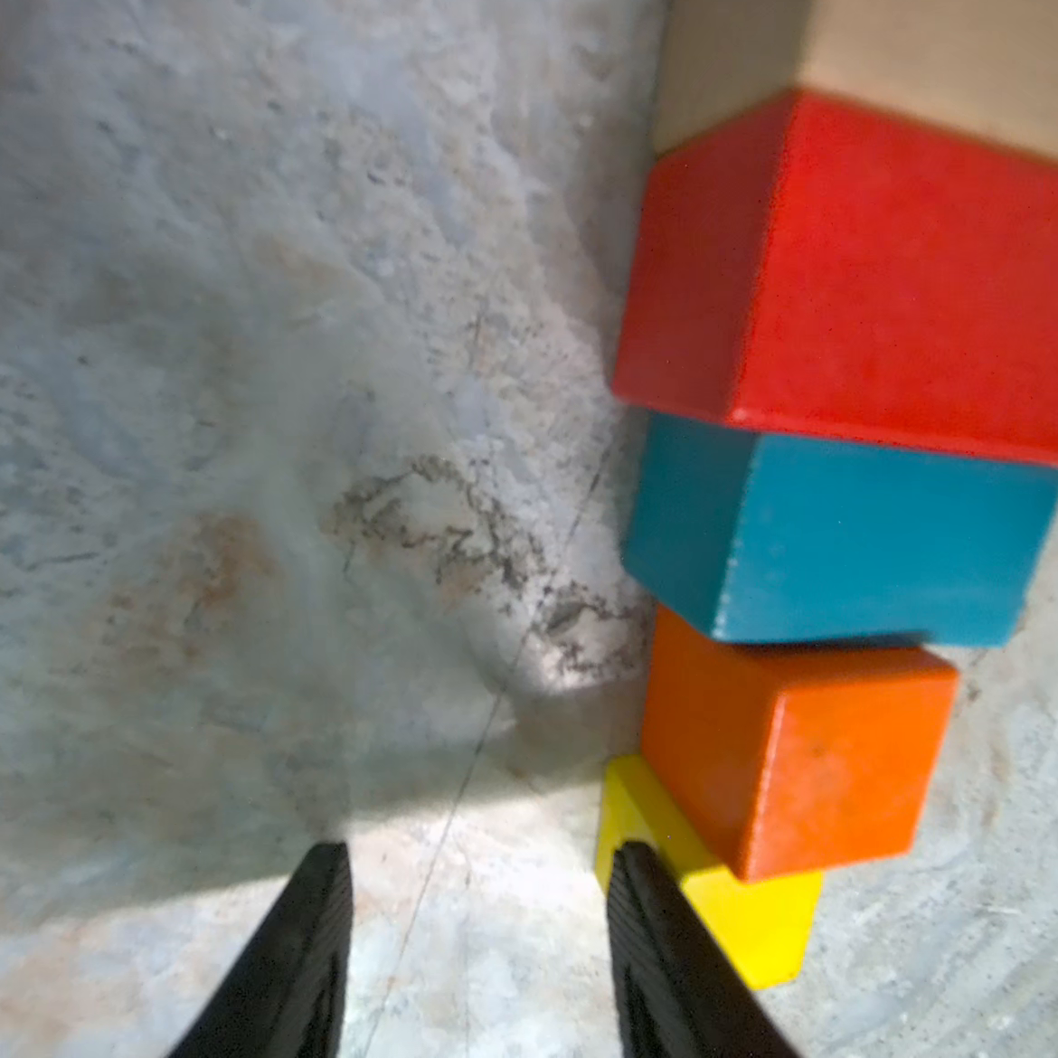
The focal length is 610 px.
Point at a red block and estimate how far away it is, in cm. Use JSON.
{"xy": [899, 283], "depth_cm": 6.2}
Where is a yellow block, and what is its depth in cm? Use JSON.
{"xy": [754, 916], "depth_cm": 9.2}
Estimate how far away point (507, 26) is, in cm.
7.3
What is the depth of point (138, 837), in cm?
9.2
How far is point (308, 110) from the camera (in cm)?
7.1
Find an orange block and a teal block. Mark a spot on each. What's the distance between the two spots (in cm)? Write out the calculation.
Orange block: at (790, 739), depth ~ 7.6 cm
Teal block: at (797, 540), depth ~ 7.4 cm
Gap in the image plane ~ 2.3 cm
Depth gap = 7.6 - 7.4 = 0.2 cm
Distance = sqrt(gap in the image plane**2 + depth gap**2) = sqrt(2.3**2 + 0.2**2) = 2.3 cm
